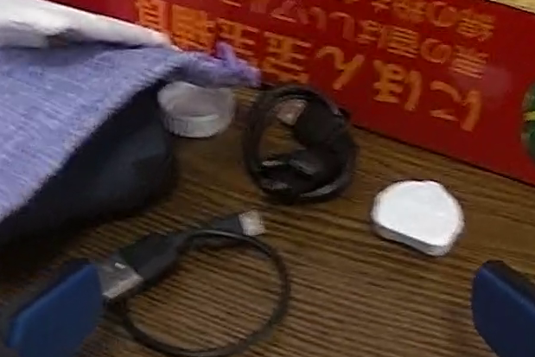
Relative to the red cardboard box at (x=359, y=46), is steering to the left a move toward or away from it?
(A) away from (B) toward
Answer: A
Starting at the middle of the photo, does the path to the small white case at (x=419, y=210) head away from or towards the left border?
(A) towards (B) away from
Answer: B
